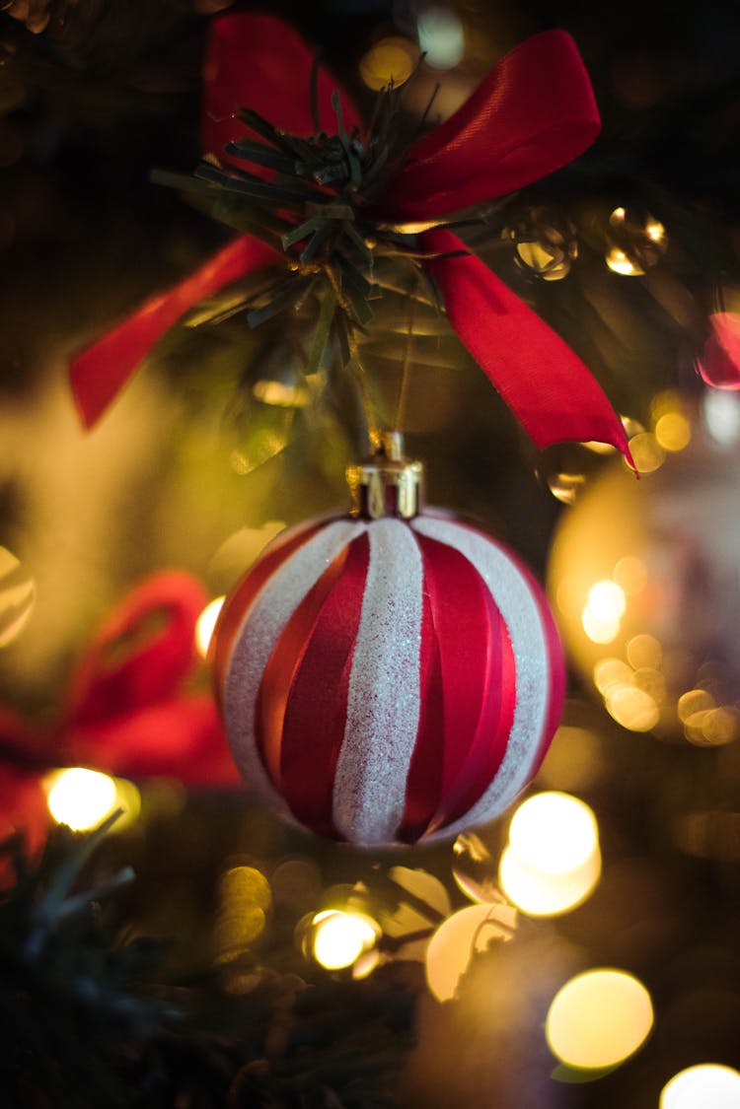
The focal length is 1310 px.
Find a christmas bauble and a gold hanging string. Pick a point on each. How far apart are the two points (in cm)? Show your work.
Christmas bauble: at (389, 670), depth ≈ 22.7 cm
Gold hanging string: at (355, 358), depth ≈ 23.0 cm
Offset across the image ≈ 5.5 cm
Depth offset = 23.0 − 22.7 = 0.3 cm
Total distance = √(offset across the image² + depth offset²) = √(5.5² + 0.3²) = 5.5 cm
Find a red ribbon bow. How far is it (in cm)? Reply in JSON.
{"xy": [421, 189], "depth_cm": 23.2}
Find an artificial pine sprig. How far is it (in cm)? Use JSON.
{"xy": [319, 225], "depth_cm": 22.1}
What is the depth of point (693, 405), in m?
0.32
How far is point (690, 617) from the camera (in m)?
0.33
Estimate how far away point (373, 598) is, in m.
0.23
